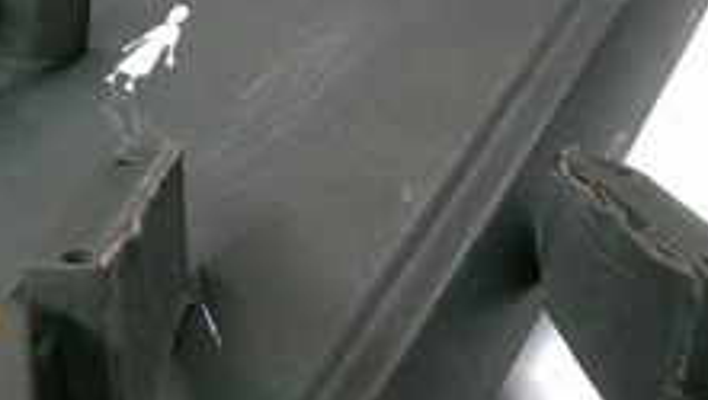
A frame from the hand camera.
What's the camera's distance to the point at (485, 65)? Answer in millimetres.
117 mm.
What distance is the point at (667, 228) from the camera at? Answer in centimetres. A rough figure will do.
8 cm.
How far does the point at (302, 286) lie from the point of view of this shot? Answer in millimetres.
97 mm.
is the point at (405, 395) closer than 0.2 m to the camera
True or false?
True.
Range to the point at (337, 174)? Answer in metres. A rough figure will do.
0.11 m.
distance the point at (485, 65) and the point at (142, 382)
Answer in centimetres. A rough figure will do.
7 cm.
